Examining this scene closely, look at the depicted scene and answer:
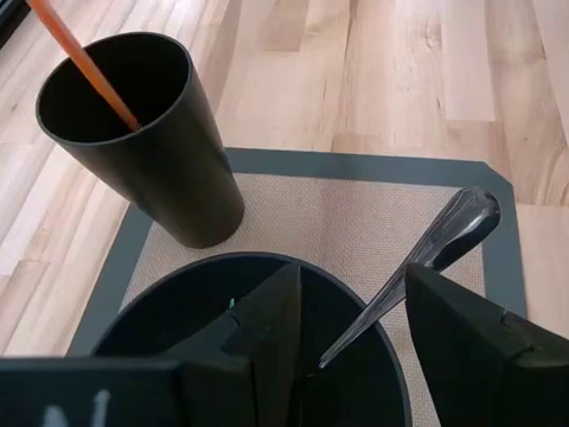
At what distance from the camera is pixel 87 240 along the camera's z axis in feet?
1.015

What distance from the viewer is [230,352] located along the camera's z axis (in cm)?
6.1

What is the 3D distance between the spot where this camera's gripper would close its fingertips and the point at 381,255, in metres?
0.162

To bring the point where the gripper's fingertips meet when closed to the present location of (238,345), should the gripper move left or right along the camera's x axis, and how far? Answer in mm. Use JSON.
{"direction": "left", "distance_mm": 28}

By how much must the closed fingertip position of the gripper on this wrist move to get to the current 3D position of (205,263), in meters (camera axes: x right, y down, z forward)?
(-0.060, 0.005, 0.091)

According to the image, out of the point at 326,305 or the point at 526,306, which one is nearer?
the point at 326,305

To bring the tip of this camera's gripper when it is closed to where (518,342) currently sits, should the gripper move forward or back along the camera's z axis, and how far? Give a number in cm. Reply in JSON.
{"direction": "back", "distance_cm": 4.9}

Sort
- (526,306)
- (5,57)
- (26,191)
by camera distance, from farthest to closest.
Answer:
(5,57), (26,191), (526,306)

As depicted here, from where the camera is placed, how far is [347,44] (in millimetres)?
378

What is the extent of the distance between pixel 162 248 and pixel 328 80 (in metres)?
0.209

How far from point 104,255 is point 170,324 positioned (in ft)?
0.387

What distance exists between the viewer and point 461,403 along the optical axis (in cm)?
7.0

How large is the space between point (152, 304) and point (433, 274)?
15.3 centimetres

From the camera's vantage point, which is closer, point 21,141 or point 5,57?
point 21,141

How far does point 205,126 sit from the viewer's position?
20.6cm

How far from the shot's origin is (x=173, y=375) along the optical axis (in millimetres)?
36

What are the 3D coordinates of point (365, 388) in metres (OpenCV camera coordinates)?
(0.040, 0.086, 0.184)

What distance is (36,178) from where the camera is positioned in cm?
35.1

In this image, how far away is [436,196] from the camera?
10.93 inches

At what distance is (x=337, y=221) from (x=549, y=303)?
14.9 centimetres

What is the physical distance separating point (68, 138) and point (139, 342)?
10.9 cm

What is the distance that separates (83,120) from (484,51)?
13.33 inches

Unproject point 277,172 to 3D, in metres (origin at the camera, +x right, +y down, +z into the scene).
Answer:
(-0.004, -0.033, 0.312)

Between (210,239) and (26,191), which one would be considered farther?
(26,191)

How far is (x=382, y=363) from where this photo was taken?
0.545 ft

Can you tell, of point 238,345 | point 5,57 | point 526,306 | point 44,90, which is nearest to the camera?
point 238,345

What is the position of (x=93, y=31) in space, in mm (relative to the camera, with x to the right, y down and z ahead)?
(-214, -205, 453)
